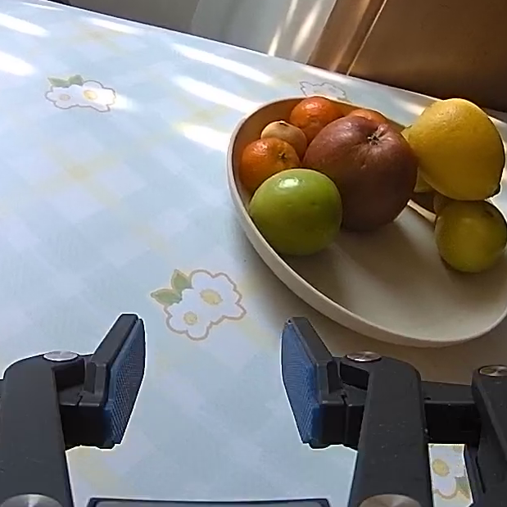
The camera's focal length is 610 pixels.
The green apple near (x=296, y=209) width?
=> Roughly 46 mm
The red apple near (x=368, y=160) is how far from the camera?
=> Roughly 330 mm
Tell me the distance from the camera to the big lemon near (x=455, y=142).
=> Roughly 334 mm
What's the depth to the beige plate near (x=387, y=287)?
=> Roughly 336 mm
